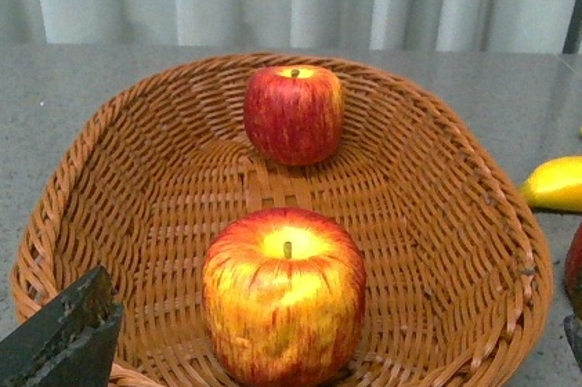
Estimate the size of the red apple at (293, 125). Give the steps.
Physical span ≈ 6.8 cm
Edges: (293, 65), (293, 165)
Span in the image = 165 − 65 = 100 px
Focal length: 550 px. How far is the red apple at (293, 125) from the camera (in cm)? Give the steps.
Depth = focal length × physical span ÷ span in the image = 550 × 6.8 ÷ 100 = 37.4 cm
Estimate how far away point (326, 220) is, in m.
0.254
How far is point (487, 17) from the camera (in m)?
0.702
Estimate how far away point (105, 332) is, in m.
0.093
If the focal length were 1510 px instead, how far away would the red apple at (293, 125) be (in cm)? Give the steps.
Depth = focal length × physical span ÷ span in the image = 1510 × 6.8 ÷ 100 = 102.7 cm
